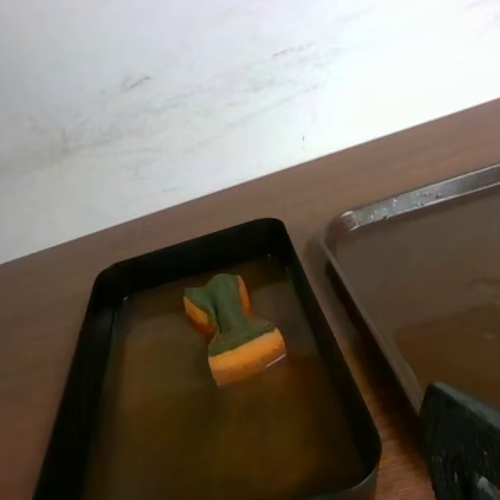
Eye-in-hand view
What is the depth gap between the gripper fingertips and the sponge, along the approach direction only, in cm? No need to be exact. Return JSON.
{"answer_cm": 18}
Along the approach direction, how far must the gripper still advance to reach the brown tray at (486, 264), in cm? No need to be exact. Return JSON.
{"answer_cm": 23}
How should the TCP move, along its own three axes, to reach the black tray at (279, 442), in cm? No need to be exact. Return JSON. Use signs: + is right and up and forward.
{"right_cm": 5, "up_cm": -15, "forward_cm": 12}
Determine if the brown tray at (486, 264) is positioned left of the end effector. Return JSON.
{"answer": false}
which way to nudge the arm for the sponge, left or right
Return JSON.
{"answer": "right"}
